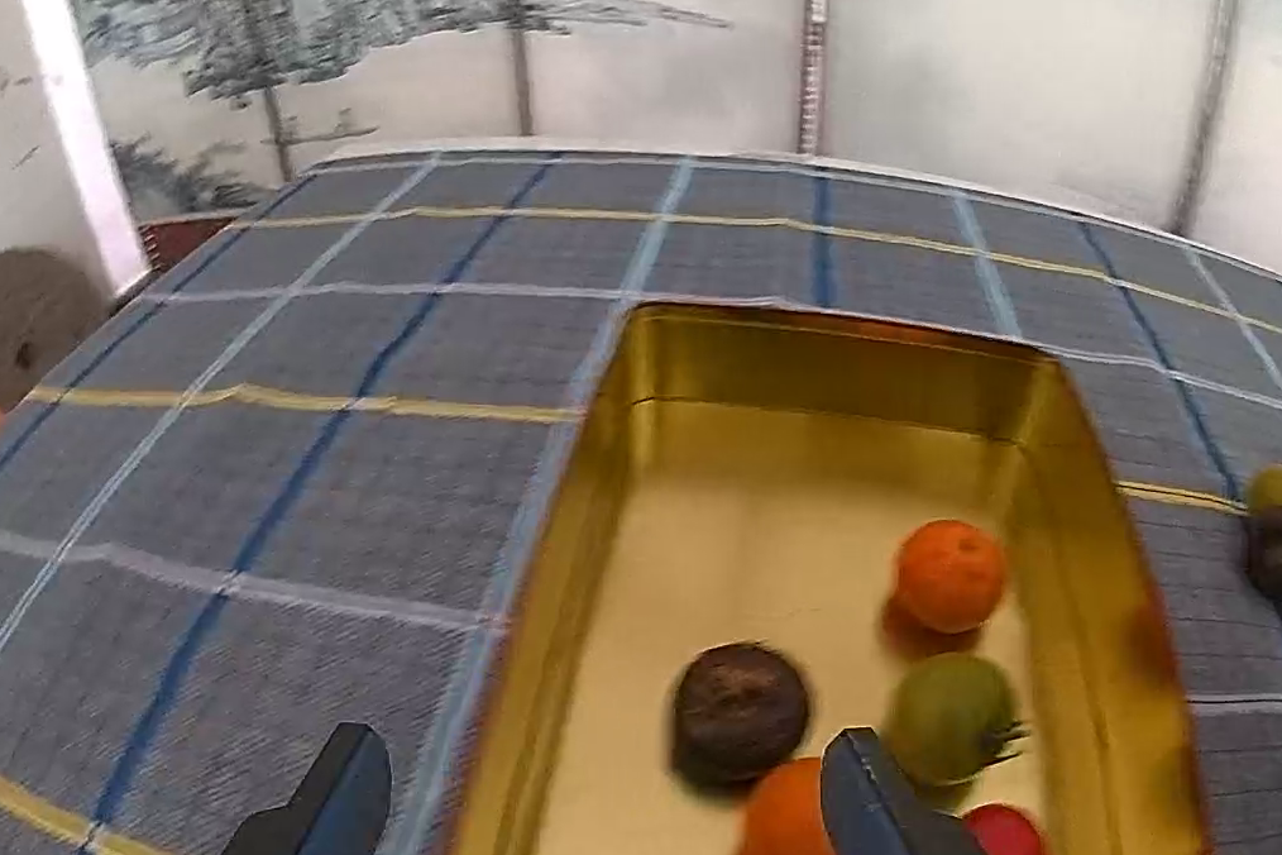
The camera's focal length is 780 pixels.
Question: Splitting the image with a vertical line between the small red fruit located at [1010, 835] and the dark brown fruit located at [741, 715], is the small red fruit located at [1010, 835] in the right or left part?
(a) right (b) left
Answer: a

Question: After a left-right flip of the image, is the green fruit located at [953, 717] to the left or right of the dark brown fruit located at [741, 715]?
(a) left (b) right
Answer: a

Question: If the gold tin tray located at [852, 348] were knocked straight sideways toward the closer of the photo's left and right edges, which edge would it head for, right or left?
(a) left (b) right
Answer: b

